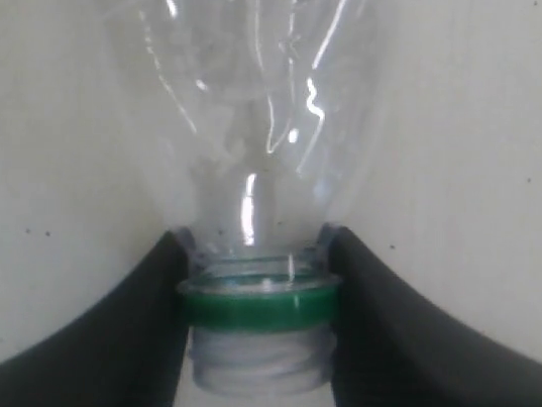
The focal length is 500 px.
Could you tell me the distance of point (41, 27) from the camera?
5.03 inches

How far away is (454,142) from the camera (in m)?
0.130

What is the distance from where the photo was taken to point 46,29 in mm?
128

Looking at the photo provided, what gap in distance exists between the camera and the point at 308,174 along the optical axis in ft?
0.426

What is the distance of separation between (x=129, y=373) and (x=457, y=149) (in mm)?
96

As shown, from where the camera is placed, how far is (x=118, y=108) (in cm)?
13.1

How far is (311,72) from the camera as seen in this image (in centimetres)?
12.9

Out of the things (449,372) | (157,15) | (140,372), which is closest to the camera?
(449,372)

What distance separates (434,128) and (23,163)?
0.352ft

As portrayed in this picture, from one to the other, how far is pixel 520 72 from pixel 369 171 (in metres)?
0.045

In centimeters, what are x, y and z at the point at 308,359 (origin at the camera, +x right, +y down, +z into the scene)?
(0.7, 3.1, 10.3)

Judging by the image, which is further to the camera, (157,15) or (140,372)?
(157,15)

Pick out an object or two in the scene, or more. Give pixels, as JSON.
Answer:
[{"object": "green ring", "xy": [259, 305]}]

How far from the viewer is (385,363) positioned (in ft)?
0.245

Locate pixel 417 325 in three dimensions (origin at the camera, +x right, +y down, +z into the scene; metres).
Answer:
(0.022, 0.018, 0.077)

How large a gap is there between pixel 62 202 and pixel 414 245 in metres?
0.092

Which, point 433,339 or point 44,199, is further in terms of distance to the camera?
point 44,199

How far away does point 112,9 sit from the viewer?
5.03 inches
